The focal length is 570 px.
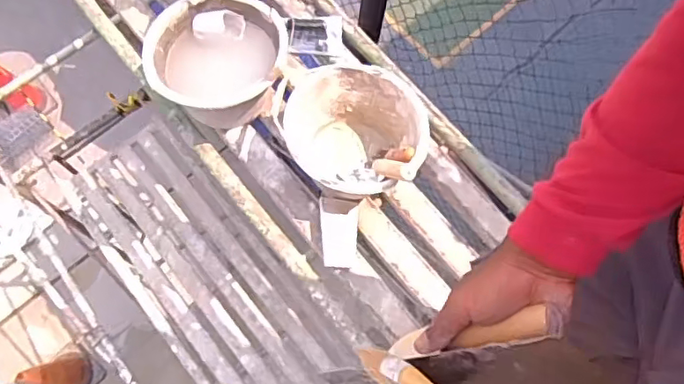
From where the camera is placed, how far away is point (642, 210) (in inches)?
15.95

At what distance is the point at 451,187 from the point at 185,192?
1249 mm

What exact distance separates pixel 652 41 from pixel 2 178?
7.777 ft

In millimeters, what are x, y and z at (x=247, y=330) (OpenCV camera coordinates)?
(-340, 498, 2027)

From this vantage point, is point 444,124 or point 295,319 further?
point 295,319

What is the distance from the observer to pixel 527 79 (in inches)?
61.11

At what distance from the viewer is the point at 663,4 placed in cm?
108.3

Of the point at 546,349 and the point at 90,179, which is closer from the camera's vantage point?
the point at 546,349

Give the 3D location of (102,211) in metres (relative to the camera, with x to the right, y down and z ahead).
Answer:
(-0.933, 0.077, 2.184)

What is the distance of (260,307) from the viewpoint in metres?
2.064

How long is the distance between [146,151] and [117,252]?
1.340 ft

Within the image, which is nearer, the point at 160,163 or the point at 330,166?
the point at 330,166

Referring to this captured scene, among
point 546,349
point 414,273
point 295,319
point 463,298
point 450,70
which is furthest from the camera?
point 295,319

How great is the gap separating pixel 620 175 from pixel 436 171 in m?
0.887

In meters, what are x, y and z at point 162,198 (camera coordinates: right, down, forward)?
(-0.696, 0.026, 2.180)

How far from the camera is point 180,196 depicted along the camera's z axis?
2178mm

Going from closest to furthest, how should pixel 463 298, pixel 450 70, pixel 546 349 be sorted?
pixel 546 349, pixel 463 298, pixel 450 70

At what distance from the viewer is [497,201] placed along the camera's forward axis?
49.92 inches

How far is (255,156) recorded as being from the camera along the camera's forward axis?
1.276 metres

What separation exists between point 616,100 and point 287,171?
92.1 cm

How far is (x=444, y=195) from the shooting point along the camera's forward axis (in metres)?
1.270

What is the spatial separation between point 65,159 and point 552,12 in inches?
74.13

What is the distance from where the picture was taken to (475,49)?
1.640m
